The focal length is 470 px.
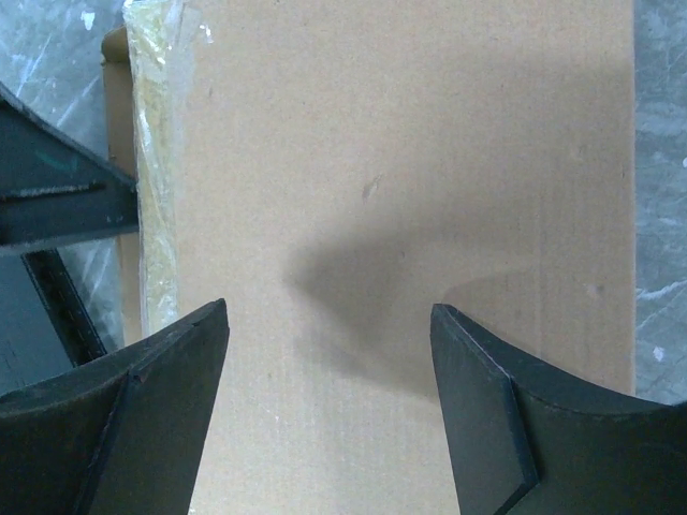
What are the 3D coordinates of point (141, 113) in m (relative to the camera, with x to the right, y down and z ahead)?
(-0.083, -0.059, 0.190)

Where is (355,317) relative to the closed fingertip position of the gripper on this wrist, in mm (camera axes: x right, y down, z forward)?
(8, 3, 13)

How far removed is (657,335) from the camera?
0.182m

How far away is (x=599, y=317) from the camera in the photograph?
140mm

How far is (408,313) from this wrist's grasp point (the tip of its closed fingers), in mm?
27

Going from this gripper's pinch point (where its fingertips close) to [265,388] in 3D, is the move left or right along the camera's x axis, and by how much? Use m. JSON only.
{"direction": "left", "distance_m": 0.025}

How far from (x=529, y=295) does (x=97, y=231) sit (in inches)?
7.25

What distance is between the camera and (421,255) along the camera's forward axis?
6.06 inches

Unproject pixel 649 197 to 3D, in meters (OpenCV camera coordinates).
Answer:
(0.120, -0.023, 0.180)

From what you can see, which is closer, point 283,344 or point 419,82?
point 419,82

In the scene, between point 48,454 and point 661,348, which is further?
point 661,348

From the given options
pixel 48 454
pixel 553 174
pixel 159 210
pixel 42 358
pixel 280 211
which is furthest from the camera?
pixel 42 358

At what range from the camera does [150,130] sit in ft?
0.622

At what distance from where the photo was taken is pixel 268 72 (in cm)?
16.8

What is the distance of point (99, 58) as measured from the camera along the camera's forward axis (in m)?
0.283

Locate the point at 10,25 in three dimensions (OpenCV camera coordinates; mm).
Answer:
(-223, -156, 310)

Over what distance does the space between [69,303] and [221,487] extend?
0.597ft

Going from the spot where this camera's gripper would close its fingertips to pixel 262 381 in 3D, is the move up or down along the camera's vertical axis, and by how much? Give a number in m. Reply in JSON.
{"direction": "down", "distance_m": 0.029}

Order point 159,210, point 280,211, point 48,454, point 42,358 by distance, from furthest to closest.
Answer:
point 42,358
point 159,210
point 280,211
point 48,454

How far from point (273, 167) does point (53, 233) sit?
0.107 m

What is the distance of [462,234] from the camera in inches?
5.90

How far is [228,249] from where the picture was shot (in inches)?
7.03

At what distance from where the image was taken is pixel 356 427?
0.165 meters

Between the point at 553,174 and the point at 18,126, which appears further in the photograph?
the point at 18,126

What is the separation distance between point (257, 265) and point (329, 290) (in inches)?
1.18

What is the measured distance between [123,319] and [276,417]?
5.79 inches

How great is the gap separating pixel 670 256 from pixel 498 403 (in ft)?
0.462
